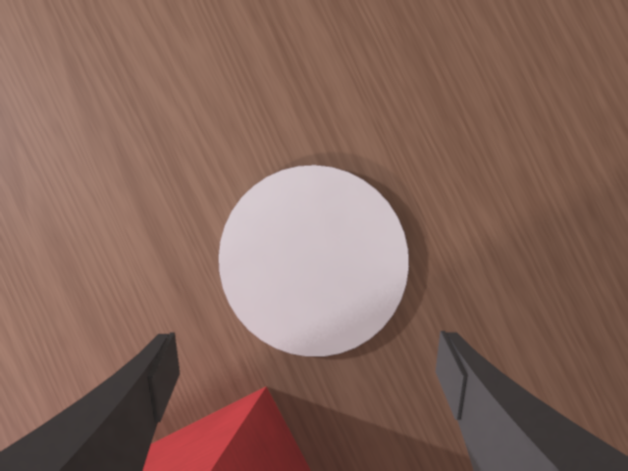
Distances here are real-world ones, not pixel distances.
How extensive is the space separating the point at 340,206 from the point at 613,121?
121mm

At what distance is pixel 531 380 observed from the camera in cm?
20.0

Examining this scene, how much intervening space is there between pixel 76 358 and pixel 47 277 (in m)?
0.044

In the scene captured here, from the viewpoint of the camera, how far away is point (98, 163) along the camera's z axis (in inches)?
8.83

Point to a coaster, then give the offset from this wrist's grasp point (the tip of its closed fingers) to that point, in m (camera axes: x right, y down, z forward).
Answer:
(313, 261), offset (0.001, -0.018, 0.089)

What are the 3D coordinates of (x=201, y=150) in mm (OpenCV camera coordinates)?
(-54, -41, 217)

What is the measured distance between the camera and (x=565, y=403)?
19.8 cm

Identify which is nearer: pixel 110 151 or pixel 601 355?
pixel 601 355

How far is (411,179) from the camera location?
0.668 ft

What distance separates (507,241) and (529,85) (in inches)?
2.68

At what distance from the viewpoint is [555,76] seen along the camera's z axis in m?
0.194

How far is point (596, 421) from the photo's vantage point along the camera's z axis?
196 millimetres

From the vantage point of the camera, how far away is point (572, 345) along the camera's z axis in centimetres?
19.7

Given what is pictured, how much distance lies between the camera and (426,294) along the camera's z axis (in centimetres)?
20.4

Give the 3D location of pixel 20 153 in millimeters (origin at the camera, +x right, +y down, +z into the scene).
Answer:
(-150, -42, 230)

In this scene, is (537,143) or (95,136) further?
(95,136)

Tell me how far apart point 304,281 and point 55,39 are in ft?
0.567
